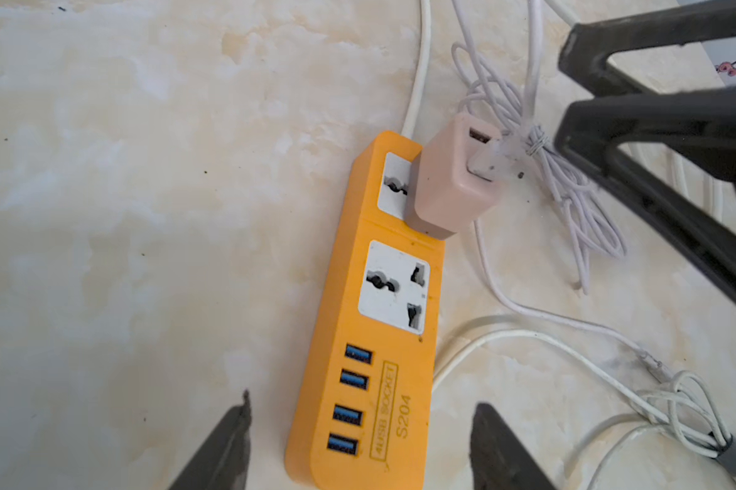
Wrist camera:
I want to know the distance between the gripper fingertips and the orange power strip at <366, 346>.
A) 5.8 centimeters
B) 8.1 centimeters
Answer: B
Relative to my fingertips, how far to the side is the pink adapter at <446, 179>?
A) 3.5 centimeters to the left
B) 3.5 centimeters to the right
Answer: B
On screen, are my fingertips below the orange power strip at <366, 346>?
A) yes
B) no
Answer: A
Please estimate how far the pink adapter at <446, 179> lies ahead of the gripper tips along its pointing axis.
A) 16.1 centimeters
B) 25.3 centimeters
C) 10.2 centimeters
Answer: C
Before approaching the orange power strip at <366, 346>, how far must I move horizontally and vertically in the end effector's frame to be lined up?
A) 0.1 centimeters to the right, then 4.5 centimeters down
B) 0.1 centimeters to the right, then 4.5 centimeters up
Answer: A
